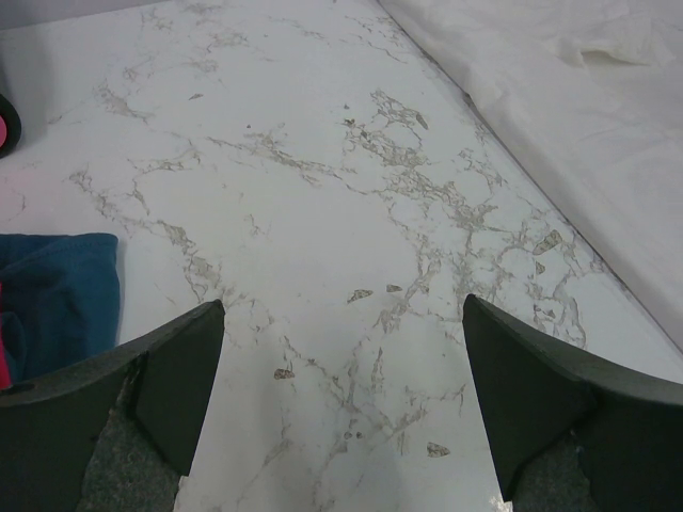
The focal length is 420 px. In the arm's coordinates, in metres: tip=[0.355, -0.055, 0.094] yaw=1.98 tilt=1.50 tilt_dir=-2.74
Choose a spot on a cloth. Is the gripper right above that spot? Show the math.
Cloth: at (60, 280)
Spot straight below the gripper: (349, 386)
Error right in the image ≈ -0.153 m
Error up in the image ≈ 0.049 m
Image right, in the arm's axes = (cos(yaw), sin(yaw)) = (cos(1.98), sin(1.98)) = (-0.398, 0.917)
Image up, in the arm's axes = (-sin(yaw), cos(yaw)) = (-0.917, -0.398)
Move = error right × image right + error up × image up = -0.153 × (-0.398, 0.917) + 0.049 × (-0.917, -0.398) = (0.016, -0.160) m
New position = tip + move = (0.355, -0.055) + (0.016, -0.160) = (0.371, -0.215) m
Distance to move = √(0.016² + (-0.160)²) = 0.161 m
Lined up (within 0.02 m)? 0.161 ≥ 0.02, so no
